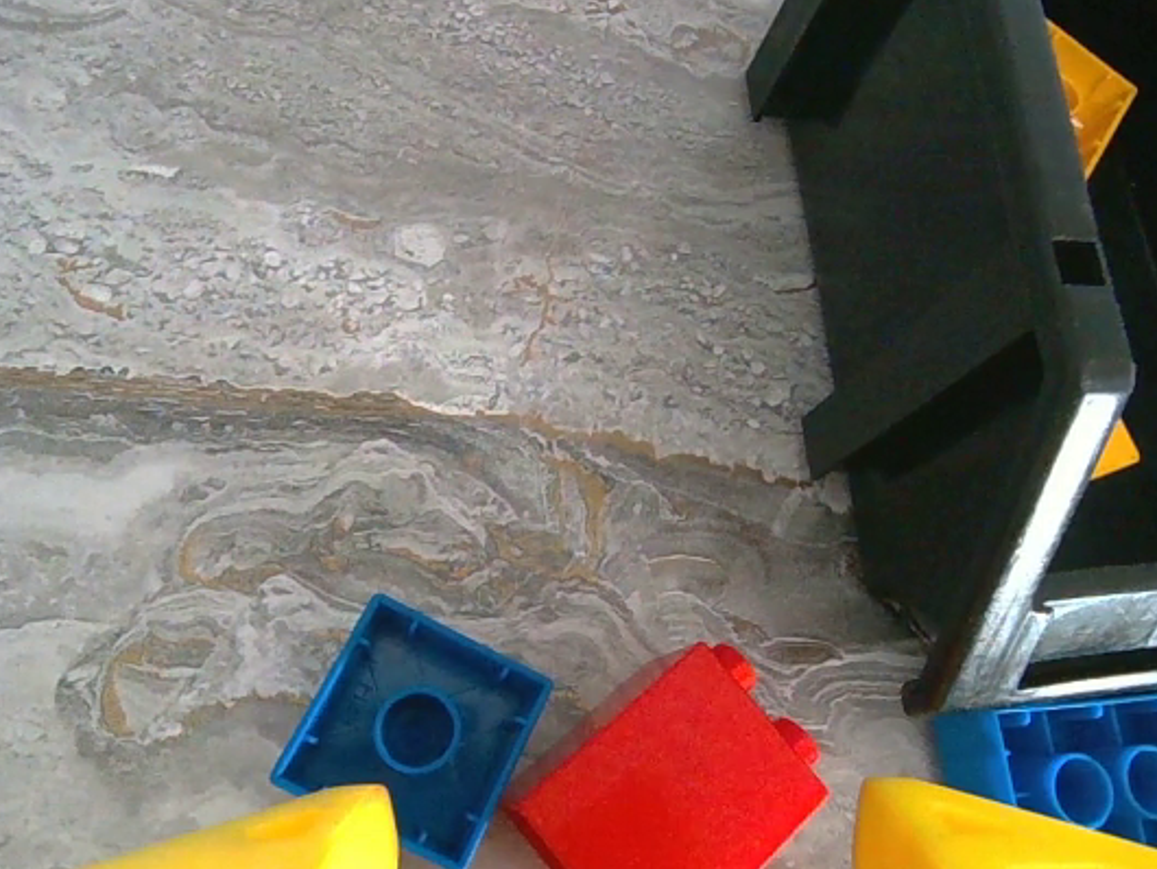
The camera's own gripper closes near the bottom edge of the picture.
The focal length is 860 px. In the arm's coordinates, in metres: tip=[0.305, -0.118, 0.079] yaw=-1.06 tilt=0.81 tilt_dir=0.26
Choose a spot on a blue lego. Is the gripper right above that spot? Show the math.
Blue lego: at (413, 725)
Where the gripper would land: (564, 823)
Error right in the picture ~ -0.023 m
Error up in the picture ~ 0.015 m
Picture right, in the arm's axes = (cos(yaw), sin(yaw)) = (cos(-1.06), sin(-1.06)) = (0.489, -0.872)
Picture up, in the arm's axes = (-sin(yaw), cos(yaw)) = (0.872, 0.489)
Move = error right * picture right + error up * picture up = -0.023 * (0.489, -0.872) + 0.015 * (0.872, 0.489) = (0.002, 0.027) m
New position = tip + move = (0.305, -0.118) + (0.002, 0.027) = (0.307, -0.091) m
Distance to move = sqrt(0.002**2 + 0.027**2) = 0.027 m
Lined up (within 0.02 m)? 0.027 >= 0.02, so no
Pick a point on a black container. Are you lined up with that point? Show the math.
Black container: at (948, 311)
Where the gripper would land: (564, 823)
Error right in the picture ~ 0.056 m
Error up in the picture ~ 0.077 m
Picture right, in the arm's axes = (cos(yaw), sin(yaw)) = (cos(-1.06), sin(-1.06)) = (0.489, -0.872)
Picture up, in the arm's axes = (-sin(yaw), cos(yaw)) = (0.872, 0.489)
Move = error right * picture right + error up * picture up = 0.056 * (0.489, -0.872) + 0.077 * (0.872, 0.489) = (0.095, -0.011) m
New position = tip + move = (0.305, -0.118) + (0.095, -0.011) = (0.400, -0.129) m
Distance to move = sqrt(0.095**2 + (-0.011)**2) = 0.096 m
Lined up (within 0.02 m)? 0.096 >= 0.02, so no
